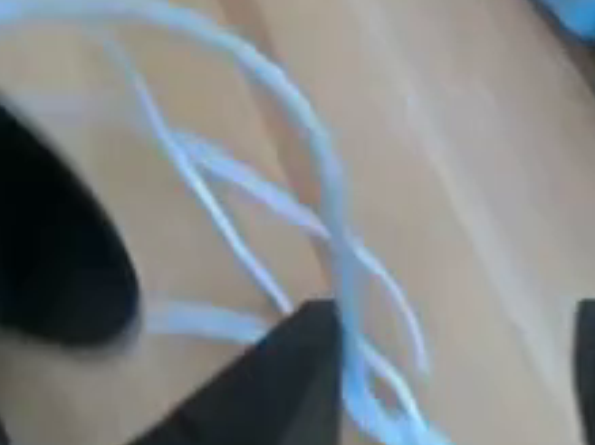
Input: From where this photo was taken, how far away is the surface at (x=370, y=378)?
Output: 197 millimetres
Input: How far is the surface at (x=259, y=302) from me, looking through this camera?
Output: 201 millimetres
Input: how far is the surface at (x=441, y=237) from the surface at (x=577, y=158) in real life
Output: 61 millimetres
Input: Compare the surface at (x=232, y=177) with the surface at (x=506, y=28): which one is closer to the camera?
Output: the surface at (x=232, y=177)
